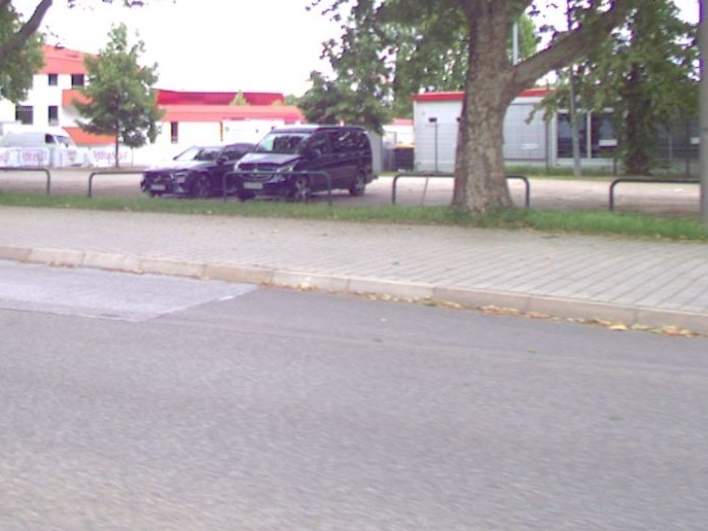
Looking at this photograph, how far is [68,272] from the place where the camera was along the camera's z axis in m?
12.4

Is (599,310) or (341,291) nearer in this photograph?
(599,310)

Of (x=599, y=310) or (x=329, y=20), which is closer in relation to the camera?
(x=599, y=310)

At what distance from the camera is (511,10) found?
1994 cm

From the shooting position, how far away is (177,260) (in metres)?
12.7

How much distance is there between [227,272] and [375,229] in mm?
4680

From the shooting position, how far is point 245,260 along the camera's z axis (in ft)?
40.2

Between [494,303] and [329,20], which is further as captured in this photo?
[329,20]

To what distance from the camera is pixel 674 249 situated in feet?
46.5

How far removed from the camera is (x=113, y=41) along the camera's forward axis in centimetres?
5009

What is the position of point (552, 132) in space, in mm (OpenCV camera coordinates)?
(7946, -5368, 43933)

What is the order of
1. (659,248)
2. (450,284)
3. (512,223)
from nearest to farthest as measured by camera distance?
1. (450,284)
2. (659,248)
3. (512,223)

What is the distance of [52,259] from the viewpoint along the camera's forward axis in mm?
13346

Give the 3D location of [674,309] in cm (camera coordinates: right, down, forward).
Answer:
(278, 34, 997)

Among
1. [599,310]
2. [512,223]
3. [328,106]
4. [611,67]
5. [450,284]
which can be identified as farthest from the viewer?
[328,106]

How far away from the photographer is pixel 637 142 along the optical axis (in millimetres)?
39144

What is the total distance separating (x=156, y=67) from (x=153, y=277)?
41377 millimetres

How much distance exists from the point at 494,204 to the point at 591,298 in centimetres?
921

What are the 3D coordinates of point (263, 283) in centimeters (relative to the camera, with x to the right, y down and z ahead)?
(-102, 20, 1158)

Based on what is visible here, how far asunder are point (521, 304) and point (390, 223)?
811 centimetres

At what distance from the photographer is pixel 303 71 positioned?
44.0 meters

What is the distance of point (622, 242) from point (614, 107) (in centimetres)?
2634

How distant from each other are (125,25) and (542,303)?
4361 cm
